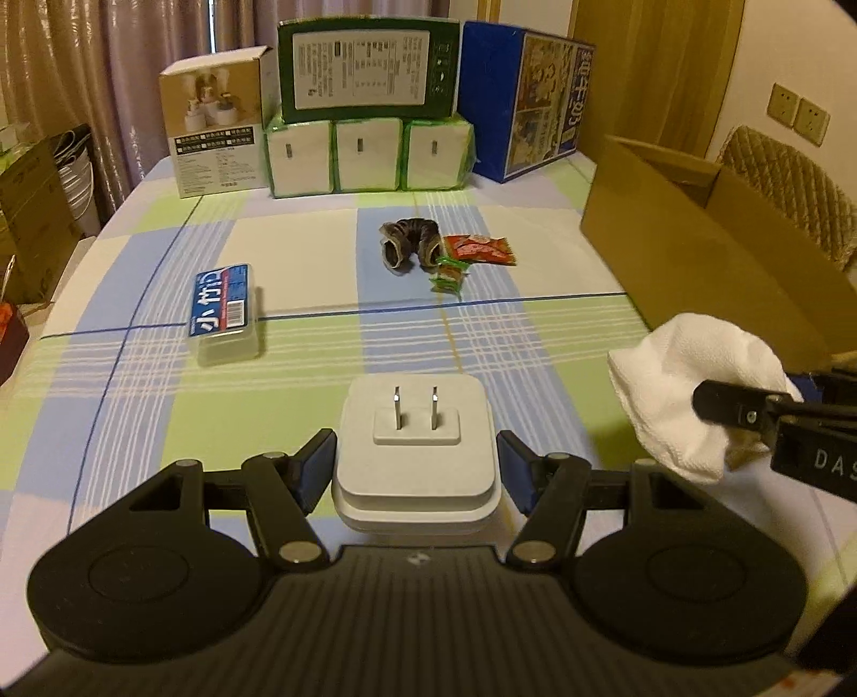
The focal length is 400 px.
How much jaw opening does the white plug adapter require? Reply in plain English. The physical width of the white plug adapter comes out to 0.055m.
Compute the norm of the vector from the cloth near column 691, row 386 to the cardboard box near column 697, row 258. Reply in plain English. The actual distance between the cloth and the cardboard box is close to 0.164m.
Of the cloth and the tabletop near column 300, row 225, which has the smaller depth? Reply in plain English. Comparing the cloth with the tabletop, the nearer to the camera is the cloth.
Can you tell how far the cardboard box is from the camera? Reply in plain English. Relative to the camera, the cardboard box sits at a depth of 0.263m.
